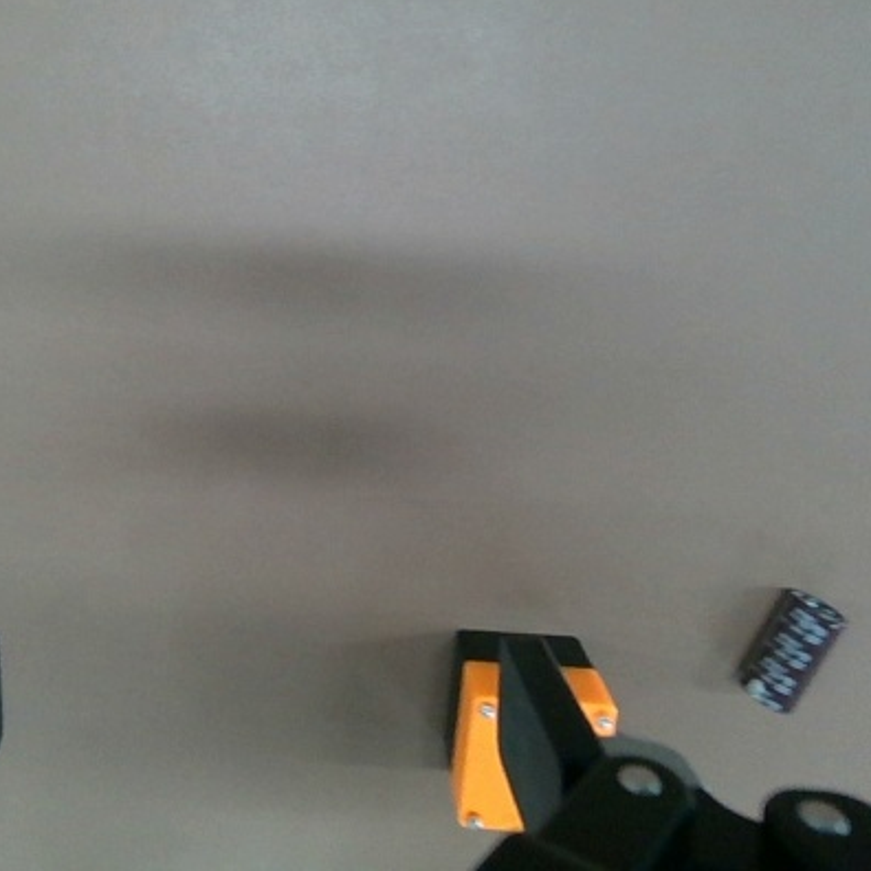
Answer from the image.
Prompt: remaining gripper advance to the ribbed black block? In cm, please. Digits only.
Response: 27.8

Prompt: Estimate how far the ribbed black block sits to the left or right of the gripper tips. In cm, please.
Response: right by 27.1

